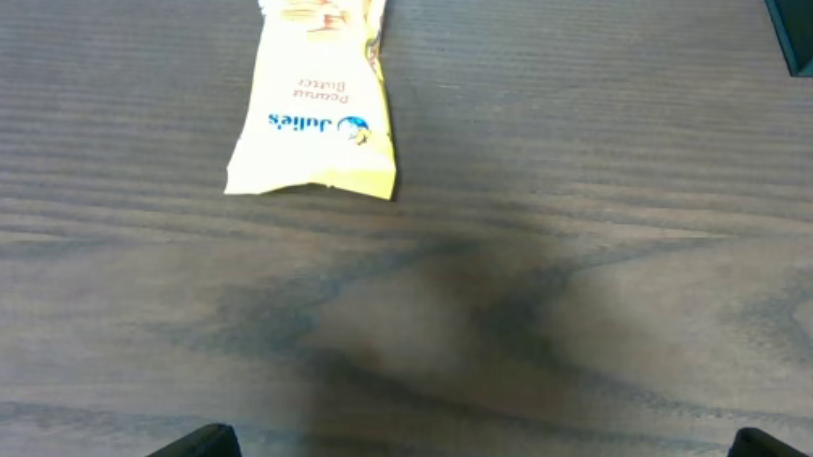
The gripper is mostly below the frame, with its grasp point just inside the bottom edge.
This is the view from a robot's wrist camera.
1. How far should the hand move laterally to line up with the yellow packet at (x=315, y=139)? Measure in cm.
6.4 to the left
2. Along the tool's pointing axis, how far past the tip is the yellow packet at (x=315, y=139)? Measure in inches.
5.4
